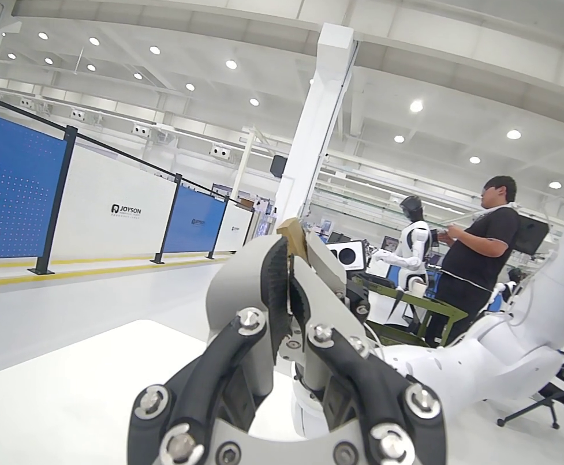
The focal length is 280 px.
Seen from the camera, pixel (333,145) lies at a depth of 7.28 metres.
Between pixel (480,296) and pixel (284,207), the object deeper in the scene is pixel (284,207).
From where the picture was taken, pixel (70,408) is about 0.37 metres away.
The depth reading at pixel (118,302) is 2.29 metres.
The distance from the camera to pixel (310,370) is 0.10 metres.
